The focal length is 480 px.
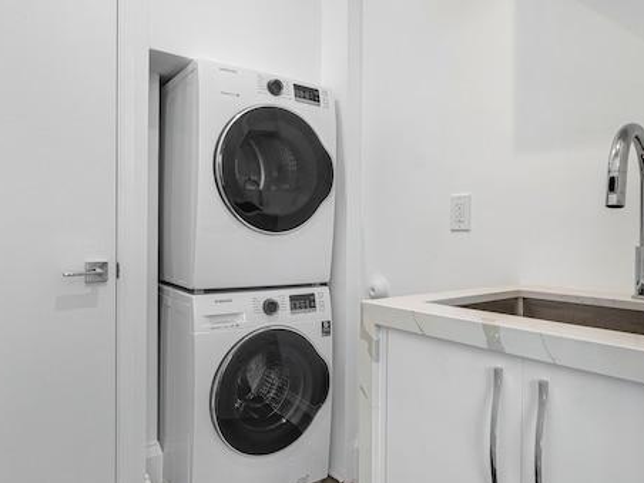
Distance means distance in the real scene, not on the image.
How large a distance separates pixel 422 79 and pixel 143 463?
185cm

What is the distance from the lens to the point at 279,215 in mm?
2011

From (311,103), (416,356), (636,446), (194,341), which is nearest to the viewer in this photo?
(636,446)

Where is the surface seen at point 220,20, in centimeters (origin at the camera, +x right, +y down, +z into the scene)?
(-44, -95, 205)

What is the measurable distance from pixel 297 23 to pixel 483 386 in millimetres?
1939

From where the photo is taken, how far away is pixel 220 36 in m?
2.05

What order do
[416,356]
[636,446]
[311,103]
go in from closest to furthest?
[636,446]
[416,356]
[311,103]

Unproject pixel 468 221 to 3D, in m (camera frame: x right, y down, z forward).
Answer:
(0.55, -0.08, 1.78)

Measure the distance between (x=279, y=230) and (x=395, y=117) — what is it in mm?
706

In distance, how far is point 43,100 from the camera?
159cm

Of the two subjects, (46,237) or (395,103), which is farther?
(395,103)

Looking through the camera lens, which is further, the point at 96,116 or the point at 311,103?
the point at 311,103

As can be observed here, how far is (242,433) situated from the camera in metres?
1.90

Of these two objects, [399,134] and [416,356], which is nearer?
[416,356]

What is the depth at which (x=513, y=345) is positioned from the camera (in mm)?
859

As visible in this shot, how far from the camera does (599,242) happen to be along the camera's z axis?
4.60ft

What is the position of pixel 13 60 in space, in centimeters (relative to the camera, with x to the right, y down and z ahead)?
(-100, -59, 154)

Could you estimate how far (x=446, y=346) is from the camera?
38.6 inches

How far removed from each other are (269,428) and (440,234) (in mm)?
1052

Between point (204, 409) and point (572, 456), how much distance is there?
53.4 inches

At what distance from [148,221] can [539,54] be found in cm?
161

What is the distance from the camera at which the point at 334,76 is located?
2.27m

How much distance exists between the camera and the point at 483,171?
1725 millimetres
